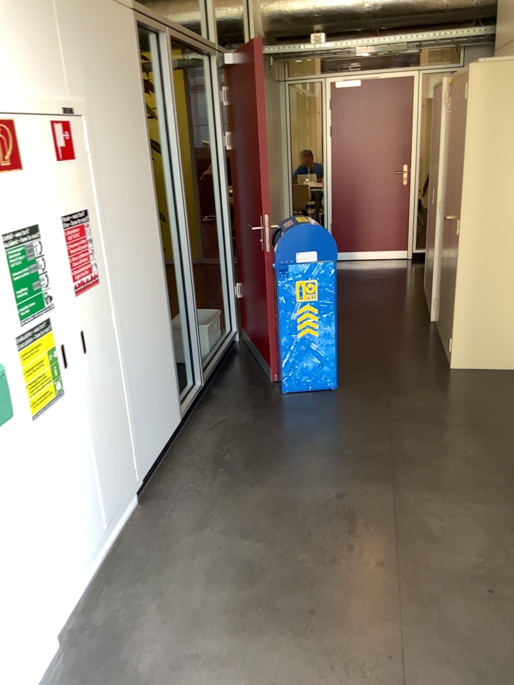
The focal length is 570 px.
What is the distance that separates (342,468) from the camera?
2807 millimetres

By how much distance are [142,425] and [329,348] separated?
139 cm

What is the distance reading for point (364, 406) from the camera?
11.2ft

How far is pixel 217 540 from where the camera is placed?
236 centimetres

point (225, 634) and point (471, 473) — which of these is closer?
point (225, 634)

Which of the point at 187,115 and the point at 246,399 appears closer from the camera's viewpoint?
the point at 246,399

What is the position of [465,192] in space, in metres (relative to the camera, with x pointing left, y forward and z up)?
(-1.30, 3.51, 0.88)

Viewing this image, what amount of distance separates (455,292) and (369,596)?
7.58ft

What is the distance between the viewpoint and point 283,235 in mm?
3400

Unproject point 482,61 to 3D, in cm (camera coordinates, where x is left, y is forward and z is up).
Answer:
(-130, 328, 158)

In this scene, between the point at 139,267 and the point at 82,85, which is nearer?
the point at 82,85

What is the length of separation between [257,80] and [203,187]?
1.08 meters

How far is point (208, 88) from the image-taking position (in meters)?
3.94

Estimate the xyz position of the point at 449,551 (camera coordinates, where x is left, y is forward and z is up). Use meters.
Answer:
(-0.75, 2.21, -0.84)

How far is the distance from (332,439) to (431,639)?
132cm

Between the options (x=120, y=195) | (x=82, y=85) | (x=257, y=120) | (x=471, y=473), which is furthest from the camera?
(x=257, y=120)

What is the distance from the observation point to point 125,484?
8.31ft

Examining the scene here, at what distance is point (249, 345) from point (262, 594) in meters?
2.46

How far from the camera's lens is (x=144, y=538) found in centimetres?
239

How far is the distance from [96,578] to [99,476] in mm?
382

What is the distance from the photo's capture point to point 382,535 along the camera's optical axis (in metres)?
2.32

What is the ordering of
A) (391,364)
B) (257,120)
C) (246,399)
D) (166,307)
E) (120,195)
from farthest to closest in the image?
(391,364) → (246,399) → (257,120) → (166,307) → (120,195)

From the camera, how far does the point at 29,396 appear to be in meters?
1.73
